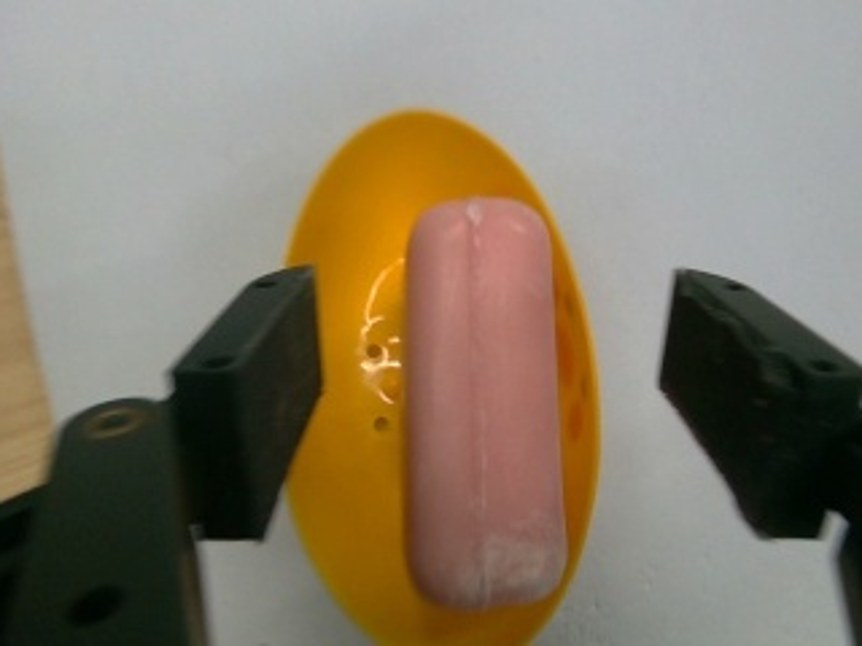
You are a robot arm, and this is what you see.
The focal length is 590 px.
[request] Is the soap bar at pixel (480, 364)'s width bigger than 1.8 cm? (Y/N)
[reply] Y.
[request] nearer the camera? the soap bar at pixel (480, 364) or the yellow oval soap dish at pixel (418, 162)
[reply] soap bar
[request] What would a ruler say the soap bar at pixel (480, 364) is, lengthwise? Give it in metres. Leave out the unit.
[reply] 0.079
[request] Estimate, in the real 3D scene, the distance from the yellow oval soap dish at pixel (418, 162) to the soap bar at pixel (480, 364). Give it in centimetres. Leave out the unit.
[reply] 6.5
